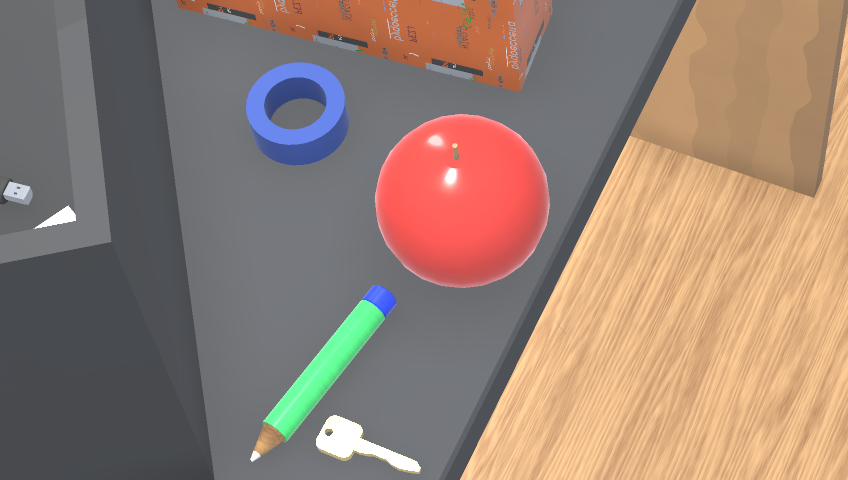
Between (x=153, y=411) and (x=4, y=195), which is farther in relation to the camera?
(x=4, y=195)

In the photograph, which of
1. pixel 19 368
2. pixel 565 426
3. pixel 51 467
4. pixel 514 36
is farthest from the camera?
pixel 565 426

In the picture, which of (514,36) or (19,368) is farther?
(514,36)

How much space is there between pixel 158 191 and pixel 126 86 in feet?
0.213

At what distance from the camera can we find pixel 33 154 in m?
1.036

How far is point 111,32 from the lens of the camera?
2.876ft

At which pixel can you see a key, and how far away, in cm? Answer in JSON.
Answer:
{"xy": [354, 443], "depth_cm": 93.6}

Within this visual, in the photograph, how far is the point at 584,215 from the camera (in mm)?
1013

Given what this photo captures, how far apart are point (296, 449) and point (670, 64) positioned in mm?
860

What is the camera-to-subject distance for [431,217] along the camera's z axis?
921mm

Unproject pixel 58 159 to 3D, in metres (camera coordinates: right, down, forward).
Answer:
(-0.188, -0.041, 1.033)

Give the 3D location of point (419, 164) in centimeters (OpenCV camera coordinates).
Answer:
(-0.2, -3.5, 92.8)

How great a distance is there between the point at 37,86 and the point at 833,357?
873 mm

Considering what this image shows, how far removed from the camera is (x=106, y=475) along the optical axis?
0.911 metres

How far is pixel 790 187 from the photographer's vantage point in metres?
1.795

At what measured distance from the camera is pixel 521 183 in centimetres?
92.8

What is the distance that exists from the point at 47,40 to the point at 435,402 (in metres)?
0.303

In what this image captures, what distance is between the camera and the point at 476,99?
40.69 inches
